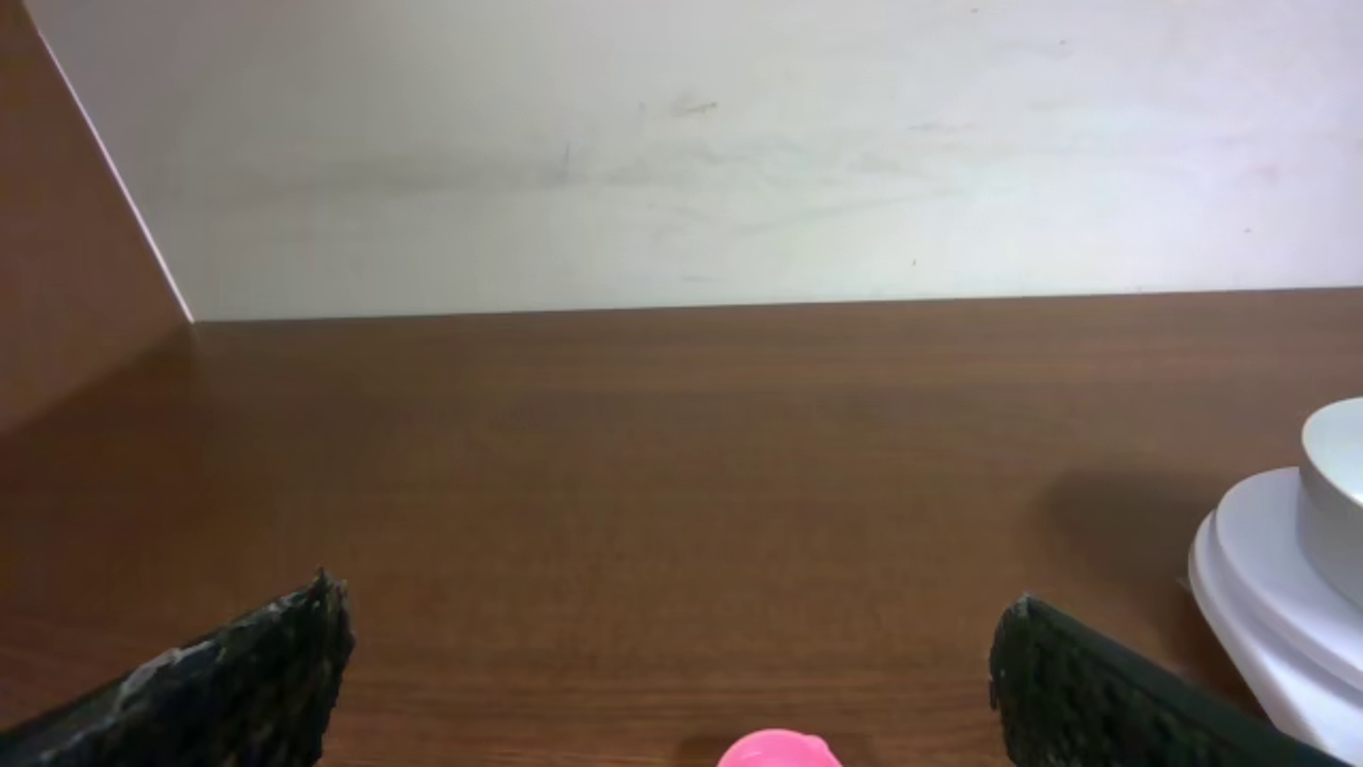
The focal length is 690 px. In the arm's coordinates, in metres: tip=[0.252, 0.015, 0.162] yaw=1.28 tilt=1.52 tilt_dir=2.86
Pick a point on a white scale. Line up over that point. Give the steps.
White scale: pixel (1274, 561)
Going straight down, the gripper lands: below the picture
Gap right in the picture ≈ 0.225 m
Gap up in the picture ≈ 0.140 m
Picture right, in the arm's axes = (cos(yaw), sin(yaw)) = (cos(1.28), sin(1.28)) = (0.287, 0.958)
Picture up, in the arm's axes = (-sin(yaw), cos(yaw)) = (-0.958, 0.287)
Move = gap right · picture right + gap up · picture up = 0.225 · (0.287, 0.958) + 0.140 · (-0.958, 0.287) = (-0.070, 0.256) m
New position = tip + move = (0.252, 0.015) + (-0.070, 0.256) = (0.182, 0.271) m
Distance to move = √((-0.070)² + 0.256²) = 0.265 m
Lined up to begin with (within 0.02 m)? 0.265 ≥ 0.02, so no
